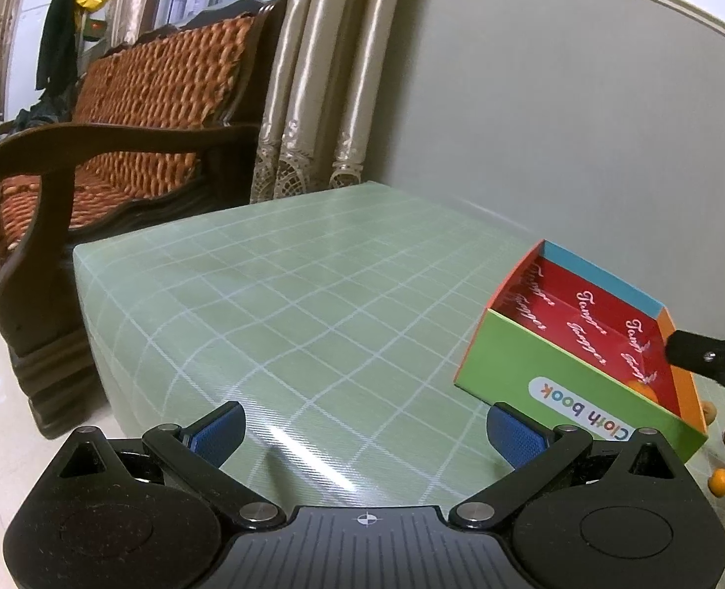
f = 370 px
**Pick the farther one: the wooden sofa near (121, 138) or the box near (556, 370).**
the wooden sofa

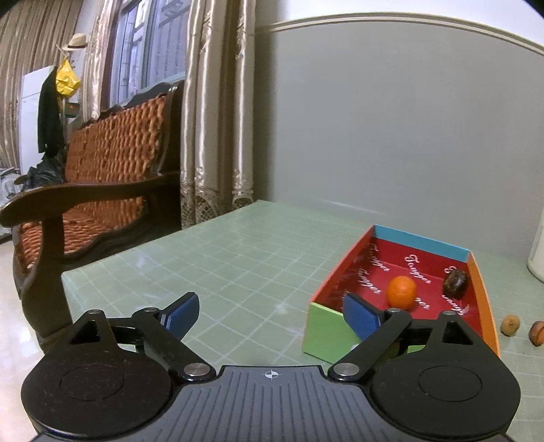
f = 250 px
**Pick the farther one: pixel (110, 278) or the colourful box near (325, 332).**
pixel (110, 278)

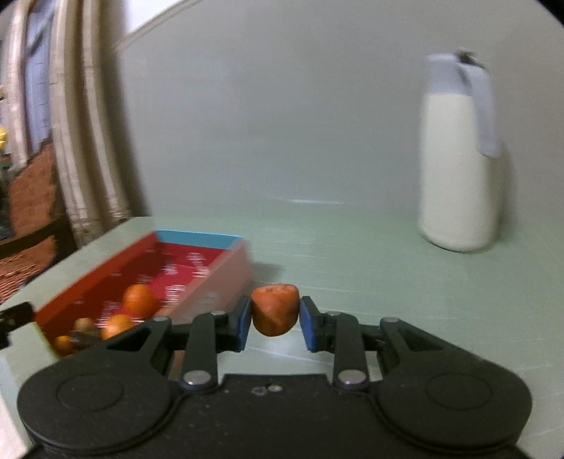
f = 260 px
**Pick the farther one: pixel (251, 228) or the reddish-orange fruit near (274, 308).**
pixel (251, 228)

